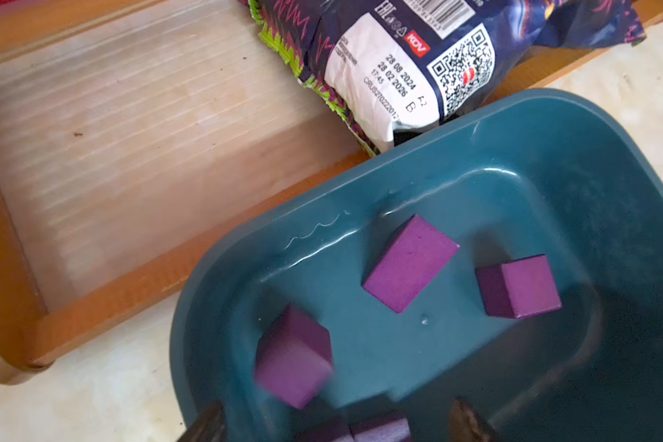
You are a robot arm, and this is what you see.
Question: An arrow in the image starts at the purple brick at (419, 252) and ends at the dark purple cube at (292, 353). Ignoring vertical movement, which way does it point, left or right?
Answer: left

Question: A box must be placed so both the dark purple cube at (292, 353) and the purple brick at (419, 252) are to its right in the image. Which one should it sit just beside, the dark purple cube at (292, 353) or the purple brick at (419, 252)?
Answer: the dark purple cube

